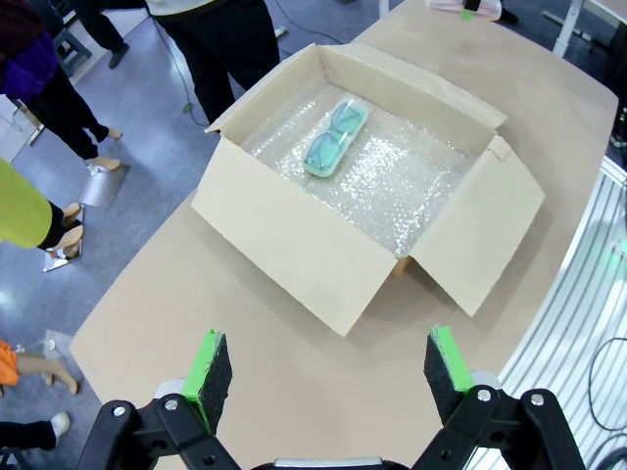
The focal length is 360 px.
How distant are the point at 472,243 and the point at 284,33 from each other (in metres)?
2.204

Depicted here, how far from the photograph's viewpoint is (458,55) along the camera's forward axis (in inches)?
26.37

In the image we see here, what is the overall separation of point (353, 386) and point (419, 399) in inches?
3.80

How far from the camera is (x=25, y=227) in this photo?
50.74 inches

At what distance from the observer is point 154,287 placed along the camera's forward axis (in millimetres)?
572

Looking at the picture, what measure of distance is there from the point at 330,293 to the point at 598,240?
631 mm

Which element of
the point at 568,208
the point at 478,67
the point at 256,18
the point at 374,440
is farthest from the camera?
the point at 256,18

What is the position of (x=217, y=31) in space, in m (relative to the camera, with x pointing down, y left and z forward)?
(-0.573, 0.262, 0.837)

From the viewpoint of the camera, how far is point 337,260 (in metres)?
0.456

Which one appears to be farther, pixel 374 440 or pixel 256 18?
pixel 256 18

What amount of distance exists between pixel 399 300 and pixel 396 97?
34.6 centimetres

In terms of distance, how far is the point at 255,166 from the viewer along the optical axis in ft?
1.685

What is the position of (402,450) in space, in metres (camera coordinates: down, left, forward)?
(0.292, -0.123, 0.423)

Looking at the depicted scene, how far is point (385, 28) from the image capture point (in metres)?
0.730

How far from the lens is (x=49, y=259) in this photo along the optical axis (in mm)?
1781

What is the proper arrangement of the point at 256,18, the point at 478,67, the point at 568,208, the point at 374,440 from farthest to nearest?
the point at 256,18
the point at 478,67
the point at 568,208
the point at 374,440

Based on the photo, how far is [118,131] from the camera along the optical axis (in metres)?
2.036

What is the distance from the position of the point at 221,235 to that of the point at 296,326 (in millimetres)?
203

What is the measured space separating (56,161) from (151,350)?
2.412m

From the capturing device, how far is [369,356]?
0.480 m

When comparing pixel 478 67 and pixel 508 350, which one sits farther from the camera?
pixel 478 67

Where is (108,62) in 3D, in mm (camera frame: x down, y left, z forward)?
(-1575, 1809, 2494)

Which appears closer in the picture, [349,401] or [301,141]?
[349,401]
